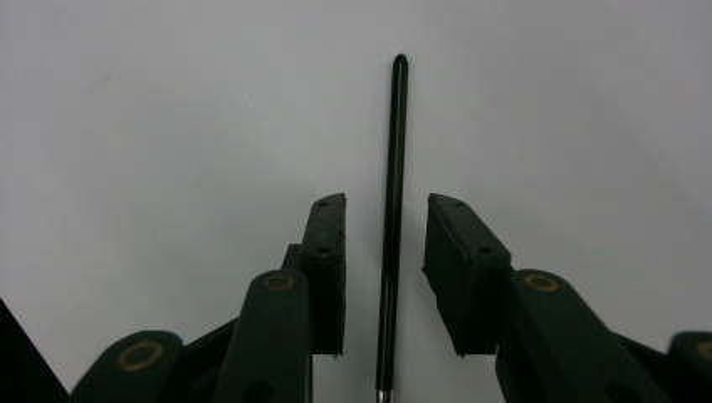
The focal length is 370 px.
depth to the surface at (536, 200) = 13.0 cm.
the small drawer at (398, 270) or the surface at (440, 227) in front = Not in this picture.
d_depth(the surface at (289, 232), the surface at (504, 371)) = 5.8 cm.
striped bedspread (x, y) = Striped bedspread not visible.
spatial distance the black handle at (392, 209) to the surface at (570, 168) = 6.6 cm.
